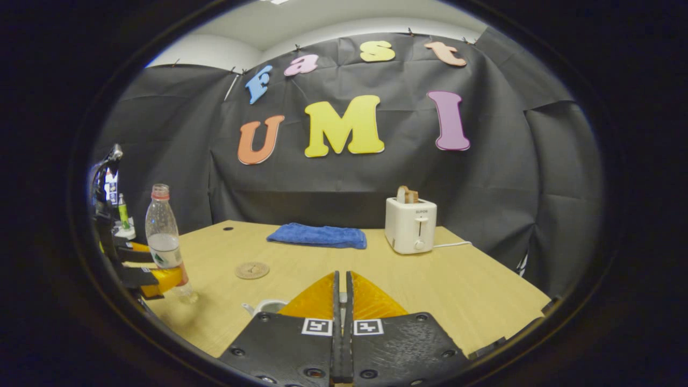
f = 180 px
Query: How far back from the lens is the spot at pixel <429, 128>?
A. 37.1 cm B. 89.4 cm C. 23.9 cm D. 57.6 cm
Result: D.
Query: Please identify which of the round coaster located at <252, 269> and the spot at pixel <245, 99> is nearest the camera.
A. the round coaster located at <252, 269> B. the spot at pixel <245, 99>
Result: A.
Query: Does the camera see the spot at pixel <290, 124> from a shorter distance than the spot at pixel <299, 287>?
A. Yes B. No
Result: B.
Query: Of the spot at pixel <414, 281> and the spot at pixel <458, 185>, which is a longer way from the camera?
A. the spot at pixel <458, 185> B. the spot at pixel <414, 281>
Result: A.
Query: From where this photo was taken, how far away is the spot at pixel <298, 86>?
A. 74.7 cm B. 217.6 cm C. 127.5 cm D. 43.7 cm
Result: A.
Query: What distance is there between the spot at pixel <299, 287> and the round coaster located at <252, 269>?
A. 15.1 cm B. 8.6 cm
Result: A.
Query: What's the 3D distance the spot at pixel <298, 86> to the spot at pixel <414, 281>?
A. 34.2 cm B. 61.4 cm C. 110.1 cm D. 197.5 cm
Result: C.
